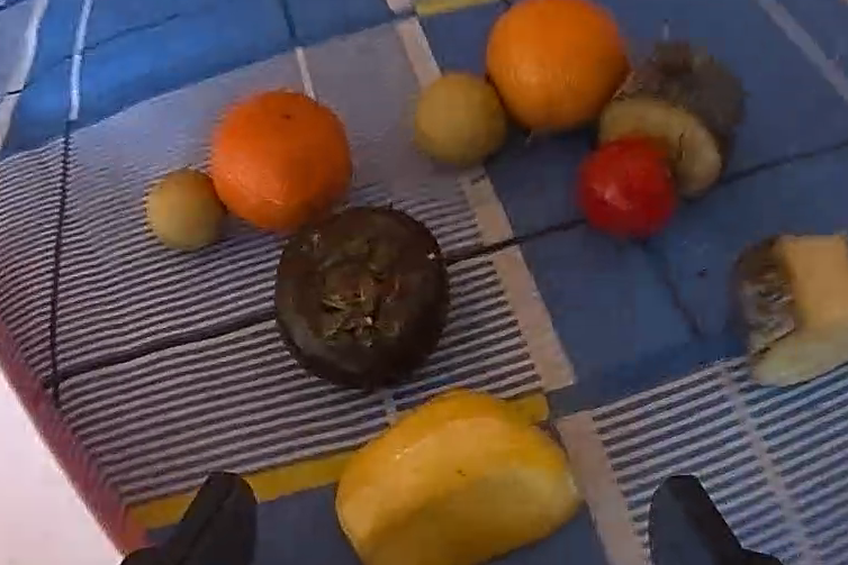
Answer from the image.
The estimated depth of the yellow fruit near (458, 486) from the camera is 12 centimeters.
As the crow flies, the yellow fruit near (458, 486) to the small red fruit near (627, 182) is 9 centimeters.
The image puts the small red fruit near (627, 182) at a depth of 16 centimeters.
